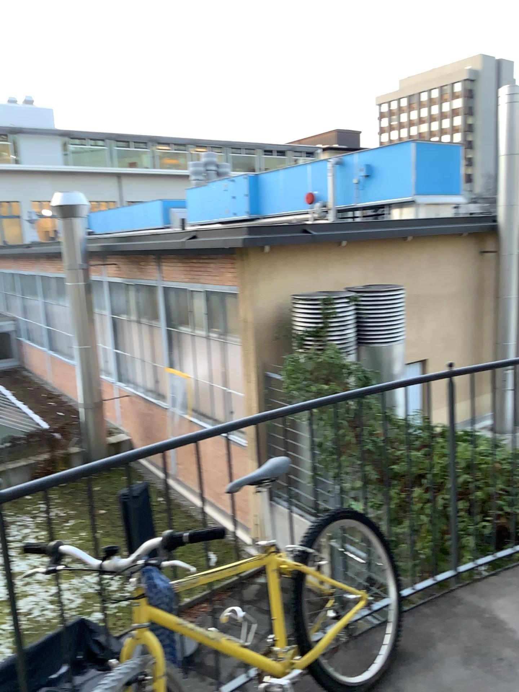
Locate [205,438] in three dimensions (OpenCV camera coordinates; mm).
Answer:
(-180, 338, 1948)

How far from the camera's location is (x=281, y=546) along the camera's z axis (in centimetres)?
198

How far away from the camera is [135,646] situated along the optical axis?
60.0 inches

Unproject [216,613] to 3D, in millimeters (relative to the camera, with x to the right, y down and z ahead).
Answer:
(-140, 917, 1909)

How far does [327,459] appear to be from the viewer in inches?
89.1

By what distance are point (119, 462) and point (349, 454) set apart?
3.21ft

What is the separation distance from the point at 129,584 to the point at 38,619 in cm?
29

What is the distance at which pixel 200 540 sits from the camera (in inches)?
56.3

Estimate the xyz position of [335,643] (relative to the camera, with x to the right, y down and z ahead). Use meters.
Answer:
(0.30, 1.18, 2.22)

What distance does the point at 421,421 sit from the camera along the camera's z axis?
251 cm

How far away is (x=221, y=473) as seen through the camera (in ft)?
6.42

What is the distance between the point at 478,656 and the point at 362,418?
100 cm

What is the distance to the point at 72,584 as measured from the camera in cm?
166

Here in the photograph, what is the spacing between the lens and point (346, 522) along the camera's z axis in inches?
88.7

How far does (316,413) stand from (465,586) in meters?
1.19

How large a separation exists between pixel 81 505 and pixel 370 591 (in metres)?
1.19

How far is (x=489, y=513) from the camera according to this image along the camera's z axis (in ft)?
9.16
